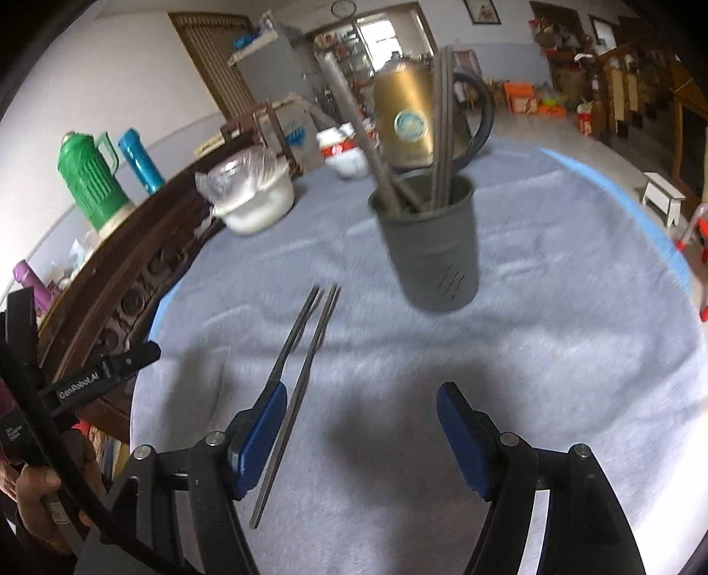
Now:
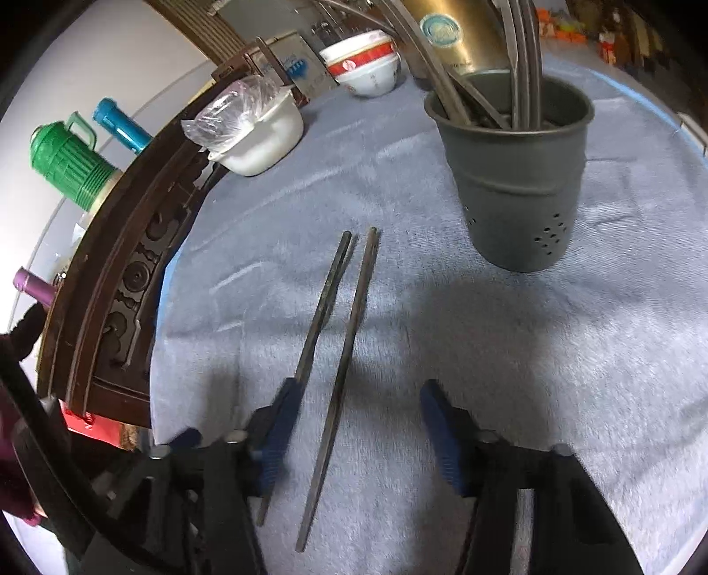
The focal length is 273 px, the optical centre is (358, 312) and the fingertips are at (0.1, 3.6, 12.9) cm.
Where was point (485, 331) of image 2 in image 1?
[404, 352]
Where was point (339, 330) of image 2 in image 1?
[303, 353]
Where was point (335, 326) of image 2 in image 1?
[300, 351]
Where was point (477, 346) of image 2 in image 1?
[399, 364]
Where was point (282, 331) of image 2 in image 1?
[261, 355]
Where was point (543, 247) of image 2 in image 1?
[446, 293]
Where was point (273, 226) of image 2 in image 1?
[260, 279]
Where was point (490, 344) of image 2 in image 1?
[407, 361]
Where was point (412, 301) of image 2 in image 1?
[356, 334]
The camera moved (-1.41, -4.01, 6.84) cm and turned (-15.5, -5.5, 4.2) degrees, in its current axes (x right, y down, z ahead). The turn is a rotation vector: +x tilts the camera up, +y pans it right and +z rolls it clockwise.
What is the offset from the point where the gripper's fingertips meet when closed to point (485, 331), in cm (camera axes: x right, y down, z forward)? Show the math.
Same point in image 1: (404, 352)
Lens distortion: small
Without the rotation = (404, 352) rotated by (15.5, 5.5, -4.2) degrees = (432, 273)
Parallax in y = 273 − 331 = -58 px
Pixels from centre = 273 − 312 = -39 px
Depth = (focal length × move down − pixels from centre × move ahead) ÷ parallax = (273 × (-4.01) − (-39) × 6.84) ÷ (-58) = (-1094.73 − (-266.76)) ÷ (-58) = -827.97 ÷ (-58) = 14.3 cm
Right of the camera ≈ 7.3 cm
Down from the camera ≈ 1.1 cm
From the fingertips = (right, down, depth) − fingertips = (7.3, 1.1, 14.3) − (0.1, 3.6, 12.9) = (7.2, -2.5, 1.4) cm
If I closed now, would that point be between the fingertips? no
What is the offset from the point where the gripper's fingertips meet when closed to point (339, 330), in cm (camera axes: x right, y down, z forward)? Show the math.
Same point in image 1: (303, 353)
Lens distortion: small
Without the rotation = (303, 353) rotated by (15.5, 5.5, -4.2) degrees = (331, 282)
Parallax in y = 282 − 330 = -48 px
Pixels from centre = 282 − 312 = -30 px
Depth = (focal length × move down − pixels from centre × move ahead) ÷ parallax = (273 × (-4.01) − (-30) × 6.84) ÷ (-48) = (-1094.73 − (-205.2)) ÷ (-48) = -889.53 ÷ (-48) = 18.5 cm
Right of the camera = (x − centre x) × depth ÷ focal length = (339 − 358) × 18.5 ÷ 273 = -1.3 cm
Down from the camera = (y − centre y) × depth ÷ focal length = (330 − 312) × 18.5 ÷ 273 = 1.2 cm
From the fingertips = (right, down, depth) − fingertips = (-1.3, 1.2, 18.5) − (0.1, 3.6, 12.9) = (-1.4, -2.4, 5.6) cm
If I closed now, would that point be between the fingertips? no
